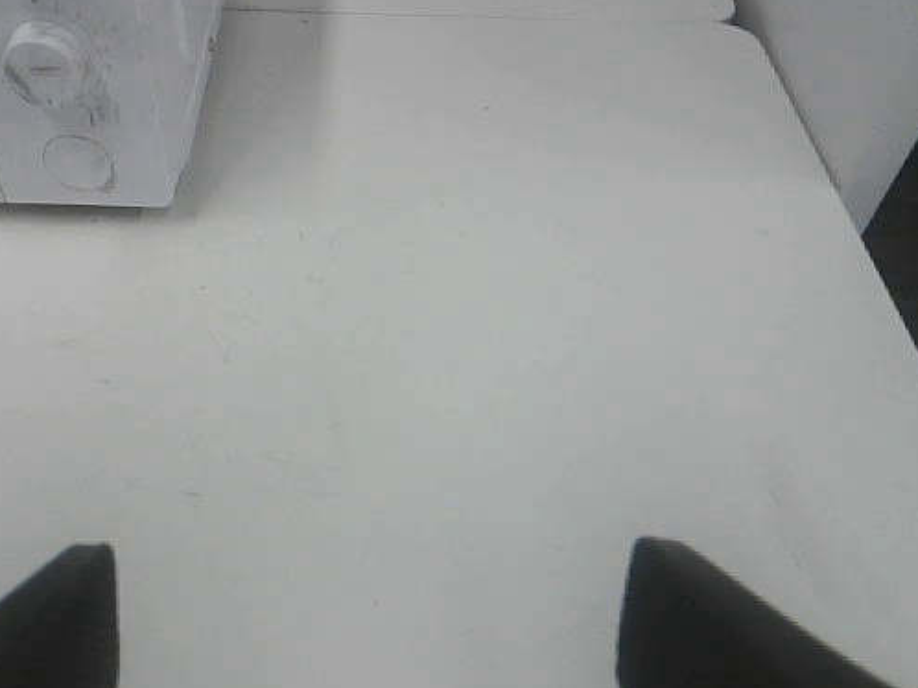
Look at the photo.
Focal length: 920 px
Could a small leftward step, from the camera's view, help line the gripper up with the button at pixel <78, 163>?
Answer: Yes
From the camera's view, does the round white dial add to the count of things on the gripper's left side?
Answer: Yes
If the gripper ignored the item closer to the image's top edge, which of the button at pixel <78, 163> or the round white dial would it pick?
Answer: The button
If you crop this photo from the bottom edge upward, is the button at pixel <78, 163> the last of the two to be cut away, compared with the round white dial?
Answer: No
